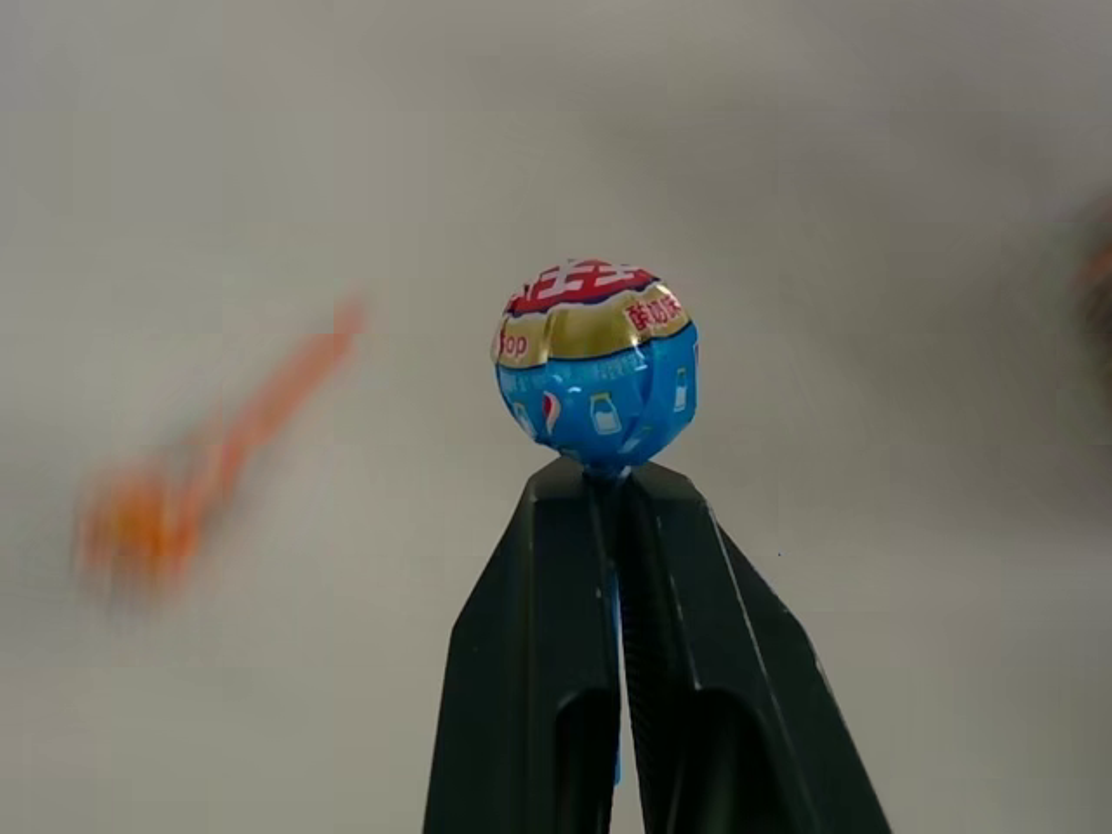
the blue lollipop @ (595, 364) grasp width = 25 millimetres
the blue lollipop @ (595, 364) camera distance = 82 millimetres
